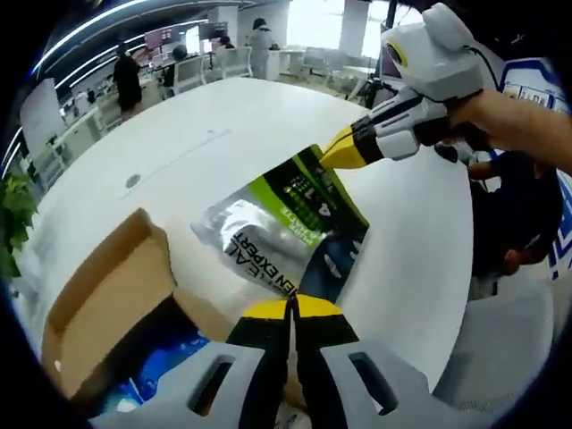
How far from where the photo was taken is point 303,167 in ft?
0.613

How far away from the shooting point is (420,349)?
140 mm

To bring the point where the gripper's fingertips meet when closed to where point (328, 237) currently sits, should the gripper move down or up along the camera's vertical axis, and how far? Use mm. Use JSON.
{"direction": "up", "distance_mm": 27}

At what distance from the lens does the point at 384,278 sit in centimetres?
20.1

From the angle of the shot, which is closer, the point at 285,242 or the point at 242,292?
the point at 285,242

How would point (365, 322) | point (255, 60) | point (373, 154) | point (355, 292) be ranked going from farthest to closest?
1. point (255, 60)
2. point (355, 292)
3. point (365, 322)
4. point (373, 154)

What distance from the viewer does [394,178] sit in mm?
321

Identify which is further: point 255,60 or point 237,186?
point 255,60

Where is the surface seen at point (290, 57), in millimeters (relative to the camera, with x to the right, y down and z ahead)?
(-71, -3723, 3389)

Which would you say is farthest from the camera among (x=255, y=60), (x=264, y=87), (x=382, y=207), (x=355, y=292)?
(x=255, y=60)

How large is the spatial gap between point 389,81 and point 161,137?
79.0 centimetres

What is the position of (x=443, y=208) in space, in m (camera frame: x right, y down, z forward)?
(0.294, -0.009, 0.282)

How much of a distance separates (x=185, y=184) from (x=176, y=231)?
3.72 inches

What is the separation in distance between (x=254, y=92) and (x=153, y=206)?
0.574m

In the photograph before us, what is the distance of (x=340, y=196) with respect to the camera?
204 mm

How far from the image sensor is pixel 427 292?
18.6 centimetres

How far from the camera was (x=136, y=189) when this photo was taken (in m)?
0.267

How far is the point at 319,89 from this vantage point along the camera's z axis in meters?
3.045

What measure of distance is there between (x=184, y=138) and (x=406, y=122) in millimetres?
444

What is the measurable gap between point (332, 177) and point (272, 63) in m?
4.124

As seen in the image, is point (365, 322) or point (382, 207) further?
point (382, 207)

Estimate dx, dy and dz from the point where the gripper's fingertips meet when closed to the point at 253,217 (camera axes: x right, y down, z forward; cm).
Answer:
(-3.0, -4.7, 2.9)

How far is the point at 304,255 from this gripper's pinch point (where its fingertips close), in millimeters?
45

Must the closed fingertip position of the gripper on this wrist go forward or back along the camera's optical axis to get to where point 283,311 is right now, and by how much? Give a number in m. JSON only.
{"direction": "back", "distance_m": 0.034}

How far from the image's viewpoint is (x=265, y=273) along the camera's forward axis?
0.473 feet

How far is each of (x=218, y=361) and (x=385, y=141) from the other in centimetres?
16.7

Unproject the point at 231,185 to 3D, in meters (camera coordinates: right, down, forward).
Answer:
(-0.095, -0.043, 0.282)
